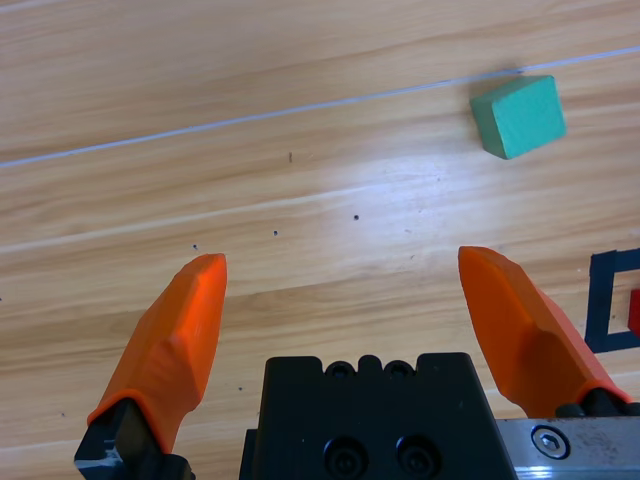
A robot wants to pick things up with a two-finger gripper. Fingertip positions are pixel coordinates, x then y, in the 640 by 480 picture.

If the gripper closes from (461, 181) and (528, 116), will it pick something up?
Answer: No

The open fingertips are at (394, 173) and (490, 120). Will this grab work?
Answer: No

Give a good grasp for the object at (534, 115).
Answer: [[462, 152], [562, 92]]

